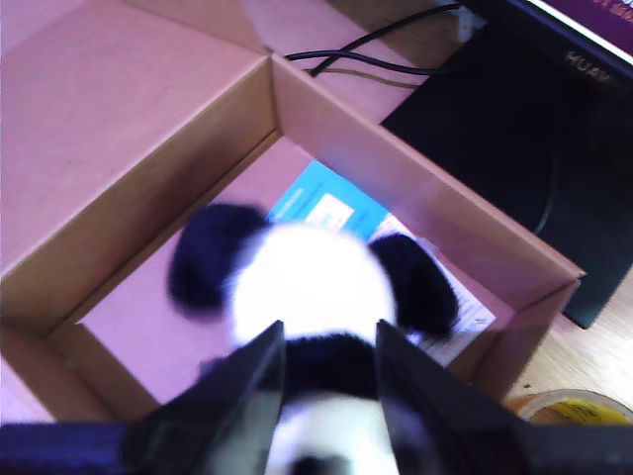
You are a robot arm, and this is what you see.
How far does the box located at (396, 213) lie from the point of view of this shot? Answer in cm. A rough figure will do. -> Depth: 29 cm.
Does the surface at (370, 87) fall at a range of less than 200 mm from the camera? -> no
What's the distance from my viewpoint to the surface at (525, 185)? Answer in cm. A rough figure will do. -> Depth: 31 cm.
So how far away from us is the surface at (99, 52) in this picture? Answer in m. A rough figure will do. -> Its depth is about 0.30 m.
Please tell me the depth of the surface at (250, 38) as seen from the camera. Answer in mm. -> About 259 mm from the camera.
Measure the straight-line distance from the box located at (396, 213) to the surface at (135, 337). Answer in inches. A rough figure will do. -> Straight line: 7 in.
